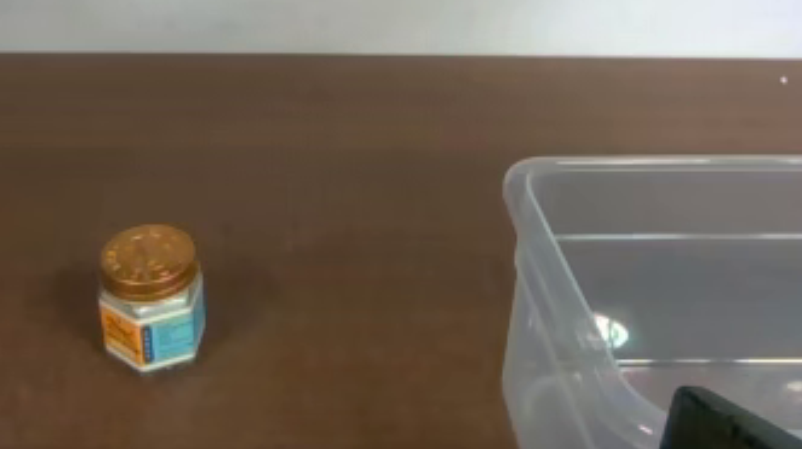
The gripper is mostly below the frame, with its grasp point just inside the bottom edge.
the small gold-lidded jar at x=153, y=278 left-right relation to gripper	Left
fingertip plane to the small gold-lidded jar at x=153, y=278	7.6 inches
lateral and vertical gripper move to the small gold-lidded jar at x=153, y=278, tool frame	2.2 inches left; 4.4 inches down
